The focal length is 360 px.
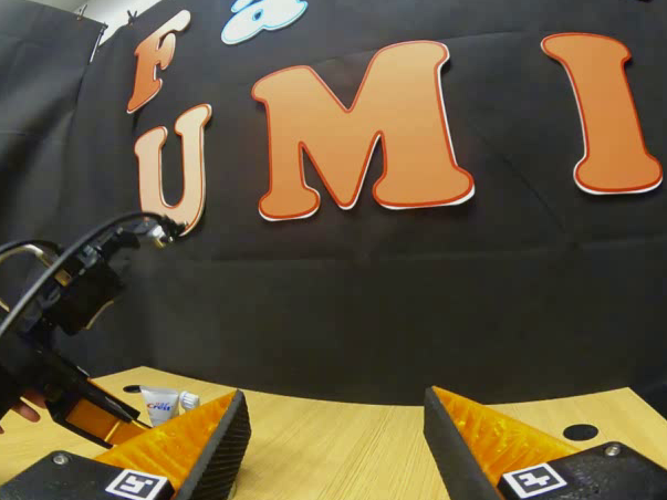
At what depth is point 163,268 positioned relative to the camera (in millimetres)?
767

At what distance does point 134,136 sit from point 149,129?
75 mm

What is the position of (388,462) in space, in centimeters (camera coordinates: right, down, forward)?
(7.4, 32.3, 39.0)

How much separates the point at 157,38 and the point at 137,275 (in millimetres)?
788

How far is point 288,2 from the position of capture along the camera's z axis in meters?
0.583

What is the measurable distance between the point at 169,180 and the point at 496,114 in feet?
2.246

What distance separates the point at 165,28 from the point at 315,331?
3.362 ft

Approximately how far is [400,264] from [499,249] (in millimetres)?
153

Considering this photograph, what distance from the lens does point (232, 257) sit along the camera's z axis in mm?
673

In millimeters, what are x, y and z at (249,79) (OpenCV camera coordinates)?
(-168, -388, 622)

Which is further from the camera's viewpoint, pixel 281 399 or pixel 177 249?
pixel 177 249

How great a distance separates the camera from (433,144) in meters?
0.484

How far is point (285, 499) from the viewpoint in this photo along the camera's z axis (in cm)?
30.7

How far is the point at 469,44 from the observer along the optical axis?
44.0cm

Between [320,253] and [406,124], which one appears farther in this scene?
[320,253]

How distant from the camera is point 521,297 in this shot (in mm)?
465

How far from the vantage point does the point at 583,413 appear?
395 mm

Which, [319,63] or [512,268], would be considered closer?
[512,268]

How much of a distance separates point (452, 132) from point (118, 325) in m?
0.986

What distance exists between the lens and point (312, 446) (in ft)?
1.482

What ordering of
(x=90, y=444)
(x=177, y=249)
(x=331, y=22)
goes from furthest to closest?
(x=177, y=249) → (x=331, y=22) → (x=90, y=444)

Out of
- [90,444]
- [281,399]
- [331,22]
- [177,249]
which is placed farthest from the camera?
[177,249]

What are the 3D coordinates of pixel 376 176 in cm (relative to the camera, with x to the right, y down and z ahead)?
(6.6, -12.7, 52.8)
